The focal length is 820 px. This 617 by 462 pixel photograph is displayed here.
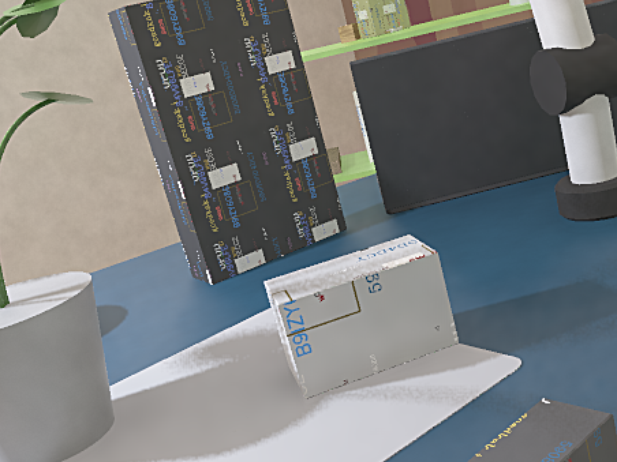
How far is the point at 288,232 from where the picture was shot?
971mm

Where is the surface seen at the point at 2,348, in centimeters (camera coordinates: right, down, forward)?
(-19.8, 7.6, 56.8)

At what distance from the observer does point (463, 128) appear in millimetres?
959

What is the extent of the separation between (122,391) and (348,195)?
55.9cm

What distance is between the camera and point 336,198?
99.8 cm

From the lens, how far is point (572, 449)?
1.222ft

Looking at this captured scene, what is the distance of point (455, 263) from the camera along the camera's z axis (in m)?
0.782

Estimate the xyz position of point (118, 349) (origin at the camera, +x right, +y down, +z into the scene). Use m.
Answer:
(-0.178, 0.112, 0.810)

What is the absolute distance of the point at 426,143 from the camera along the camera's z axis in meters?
0.967

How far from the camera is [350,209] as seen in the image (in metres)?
1.106

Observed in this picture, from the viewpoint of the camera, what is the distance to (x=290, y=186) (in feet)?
3.170

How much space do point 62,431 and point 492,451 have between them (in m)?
0.335
